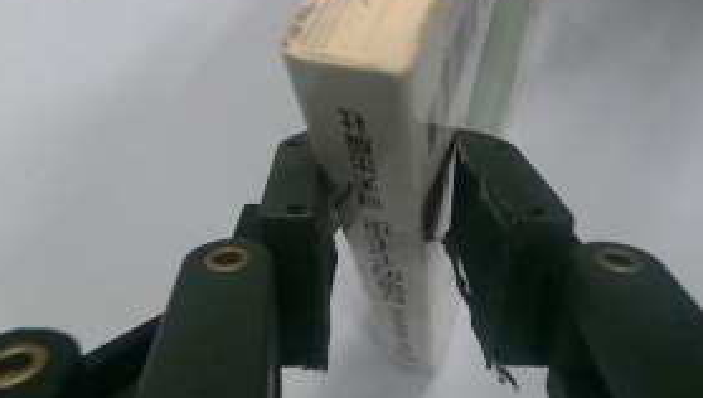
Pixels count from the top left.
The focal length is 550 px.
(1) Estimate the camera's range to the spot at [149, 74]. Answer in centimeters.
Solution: about 20.4 centimeters
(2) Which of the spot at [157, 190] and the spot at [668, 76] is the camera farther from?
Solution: the spot at [668, 76]
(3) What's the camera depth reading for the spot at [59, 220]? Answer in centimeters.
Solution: about 17.7 centimeters
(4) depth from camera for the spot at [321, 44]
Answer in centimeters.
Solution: about 7.0 centimeters
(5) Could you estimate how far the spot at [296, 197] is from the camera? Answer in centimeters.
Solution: about 8.3 centimeters
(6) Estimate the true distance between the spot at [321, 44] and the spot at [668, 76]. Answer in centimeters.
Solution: about 22.2 centimeters
